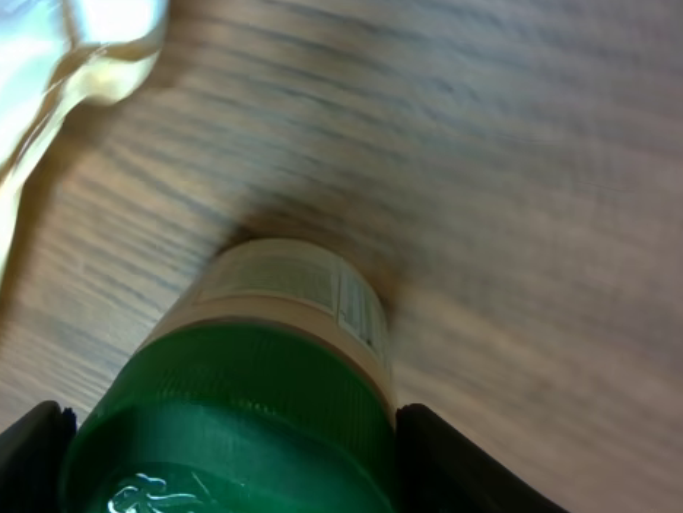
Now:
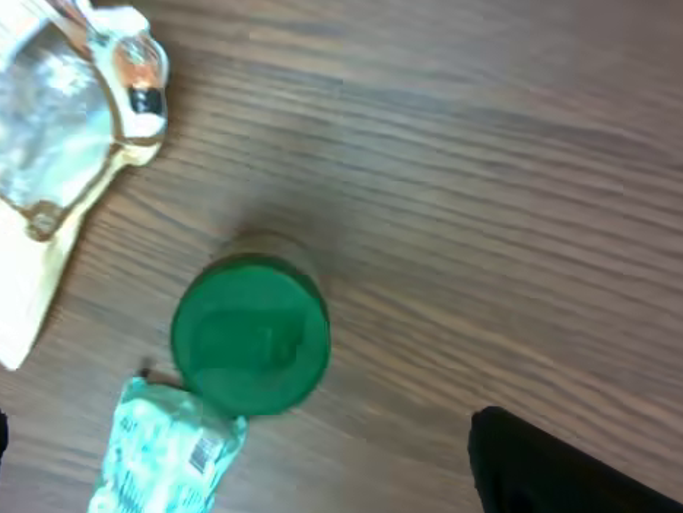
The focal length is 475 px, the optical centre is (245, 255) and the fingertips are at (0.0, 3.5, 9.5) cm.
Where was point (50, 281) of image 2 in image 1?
out of view
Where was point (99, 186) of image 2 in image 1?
[45, 137]
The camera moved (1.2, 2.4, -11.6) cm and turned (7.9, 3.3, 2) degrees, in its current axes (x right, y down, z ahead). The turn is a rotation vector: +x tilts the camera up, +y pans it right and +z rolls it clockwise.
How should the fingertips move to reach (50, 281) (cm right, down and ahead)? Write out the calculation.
Match in image 1: out of view, so can't triangulate
Depth ~ 26.9 cm
Right of the camera = (x - centre x) * depth / focal length = (50 - 245) * 26.9 / 475 = -11.0 cm
Down from the camera = (y - centre y) * depth / focal length = (281 - 255) * 26.9 / 475 = 1.5 cm
From the fingertips = (right, down, depth) - fingertips = (-11.0, 1.5, 26.9) - (0.0, 3.5, 9.5) = (-11.0, -2.0, 17.4) cm
Between the fingers? no
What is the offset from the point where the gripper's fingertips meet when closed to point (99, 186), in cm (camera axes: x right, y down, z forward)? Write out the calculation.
Match in image 1: (45, 137)
Lens distortion: small
Without the rotation = (45, 137) rotated by (-7.9, -3.3, -2) degrees = (14, 210)
Shift in x = 14 - 99 = -85 px
Pixels from centre = 14 - 245 = -231 px
Depth = (focal length * move right - pixels from centre * move ahead) / shift = (475 * 1.2 - (-231) * (-11.6)) / (-85) = (570 - 2679.6) / (-85) = -2109.6 / (-85) = 24.8 cm
Right of the camera = (x - centre x) * depth / focal length = (99 - 245) * 24.8 / 475 = -7.6 cm
Down from the camera = (y - centre y) * depth / focal length = (186 - 255) * 24.8 / 475 = -3.6 cm
From the fingertips = (right, down, depth) - fingertips = (-7.6, -3.6, 24.8) - (0.0, 3.5, 9.5) = (-7.6, -7.1, 15.3) cm
Between the fingers? no
